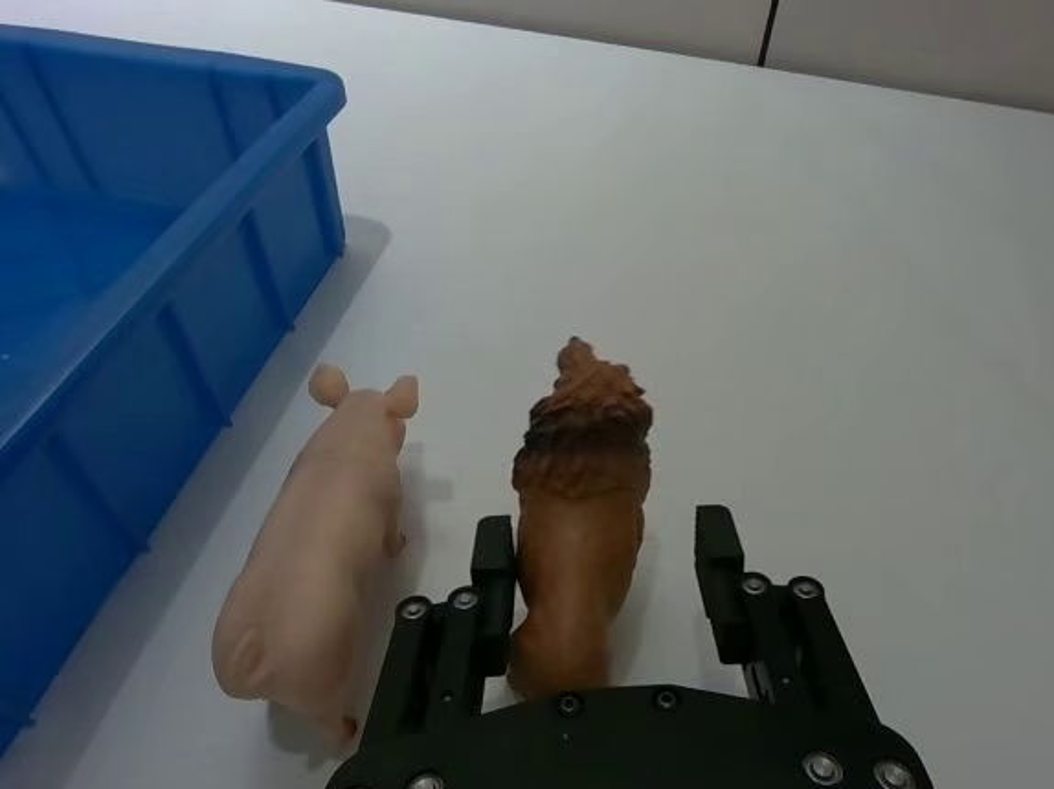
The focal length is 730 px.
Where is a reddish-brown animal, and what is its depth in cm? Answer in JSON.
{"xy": [584, 465], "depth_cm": 15.8}
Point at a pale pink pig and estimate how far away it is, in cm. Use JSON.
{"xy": [322, 555], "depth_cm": 15.7}
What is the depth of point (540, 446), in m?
0.161
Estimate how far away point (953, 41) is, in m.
0.431
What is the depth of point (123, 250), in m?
0.293
